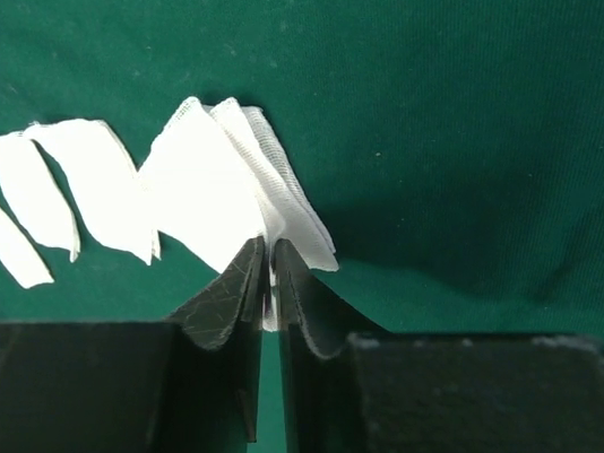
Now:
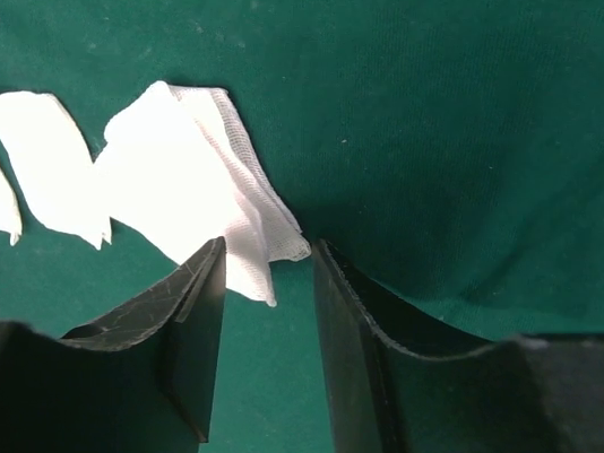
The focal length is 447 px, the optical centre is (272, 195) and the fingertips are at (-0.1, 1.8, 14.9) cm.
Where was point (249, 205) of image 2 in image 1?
[286, 219]
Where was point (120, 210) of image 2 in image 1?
[165, 222]
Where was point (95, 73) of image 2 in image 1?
[140, 99]
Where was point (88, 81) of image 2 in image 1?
[134, 107]
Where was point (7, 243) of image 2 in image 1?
[67, 260]
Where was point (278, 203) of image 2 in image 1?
[313, 217]
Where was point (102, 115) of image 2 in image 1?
[147, 138]
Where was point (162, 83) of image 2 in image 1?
[195, 100]
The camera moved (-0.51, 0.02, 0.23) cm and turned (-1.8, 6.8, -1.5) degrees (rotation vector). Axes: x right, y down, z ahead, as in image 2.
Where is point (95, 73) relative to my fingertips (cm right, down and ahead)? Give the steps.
Same point in image 1: (140, 99)
Lens distortion: small
With the camera's turn undone = (140, 99) rotated by (1.8, -6.8, 1.5) degrees = (82, 75)
Parallax in x = 82 − 95 = -13 px
Pixels from centre = 82 − 272 = -190 px
Depth = (focal length × move right − pixels from centre × move ahead) / parallax = (447 × (-0.51) − (-190) × 0.23) / (-13) = (-227.97 − (-43.7)) / (-13) = -184.27 / (-13) = 14.2 cm
Right of the camera = (x − centre x) × depth / focal length = (95 − 272) × 14.2 / 447 = -5.6 cm
Down from the camera = (y − centre y) × depth / focal length = (73 − 195) × 14.2 / 447 = -3.9 cm
Offset = (right, down, depth) − fingertips = (-5.6, -3.9, 14.2) − (-0.1, 1.8, 14.9) = (-5.5, -5.7, -0.7) cm
If I closed now, would that point be between the fingertips? no
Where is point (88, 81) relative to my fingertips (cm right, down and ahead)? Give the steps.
Same point in image 1: (134, 107)
Lens distortion: small
With the camera's turn undone = (134, 107) rotated by (1.8, -6.8, 1.5) degrees = (75, 83)
Parallax in x = 75 − 88 = -13 px
Pixels from centre = 75 − 272 = -197 px
Depth = (focal length × move right − pixels from centre × move ahead) / parallax = (447 × (-0.51) − (-197) × 0.23) / (-13) = (-227.97 − (-45.31)) / (-13) = -182.66 / (-13) = 14.1 cm
Right of the camera = (x − centre x) × depth / focal length = (88 − 272) × 14.1 / 447 = -5.8 cm
Down from the camera = (y − centre y) × depth / focal length = (81 − 195) × 14.1 / 447 = -3.6 cm
Offset = (right, down, depth) − fingertips = (-5.8, -3.6, 14.1) − (-0.1, 1.8, 14.9) = (-5.7, -5.4, -0.8) cm
If I closed now, would that point be between the fingertips? no
